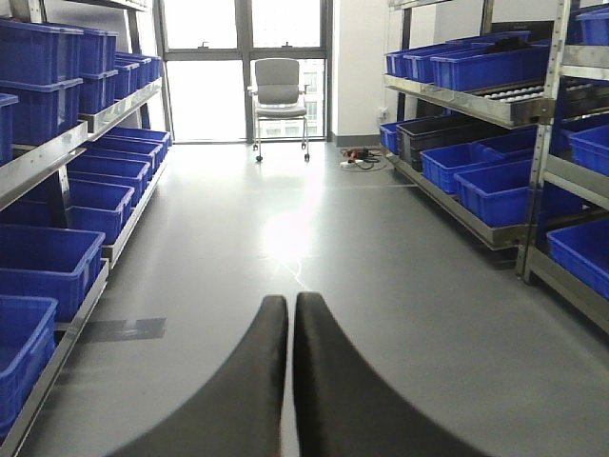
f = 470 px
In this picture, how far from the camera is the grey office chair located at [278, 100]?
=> I'd say 4503 mm.
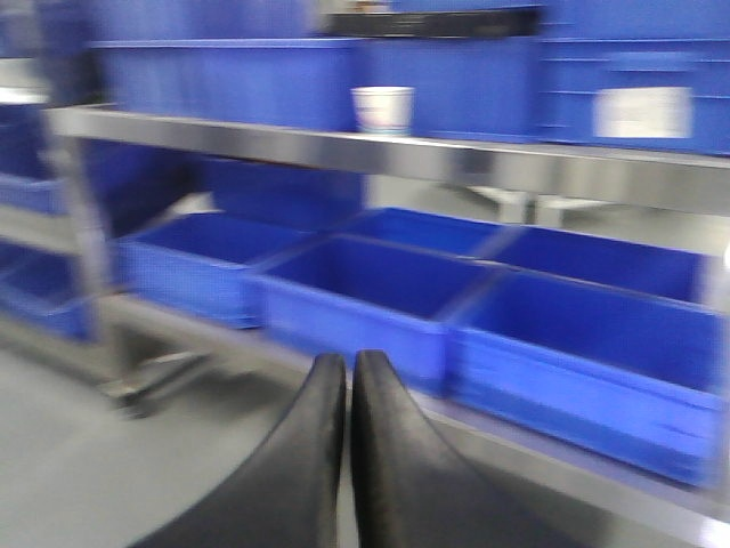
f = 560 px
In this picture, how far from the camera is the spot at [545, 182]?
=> I'd say 777 mm.
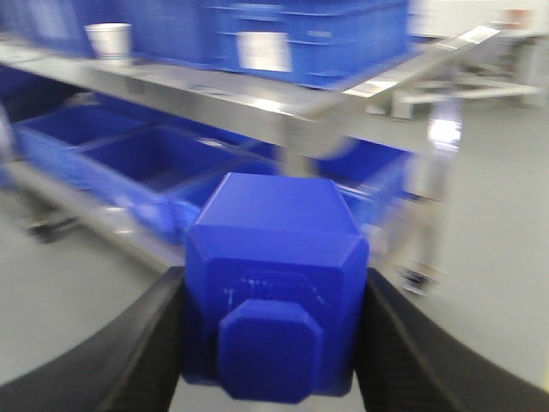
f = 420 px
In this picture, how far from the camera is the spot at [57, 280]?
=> I'd say 1718 mm.
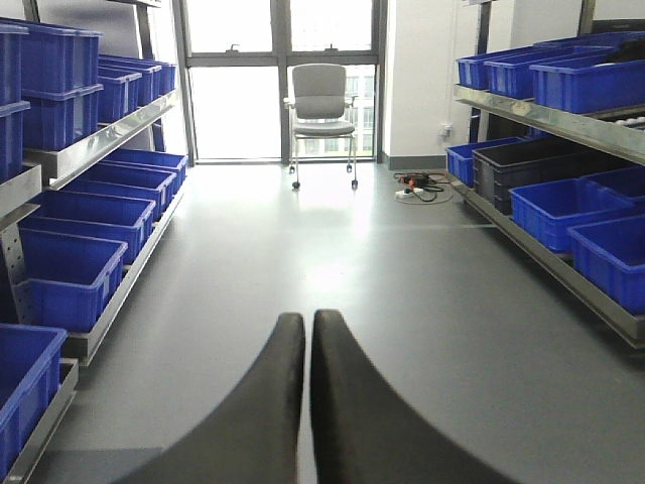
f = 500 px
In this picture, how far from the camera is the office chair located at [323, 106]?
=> I'd say 3939 mm.
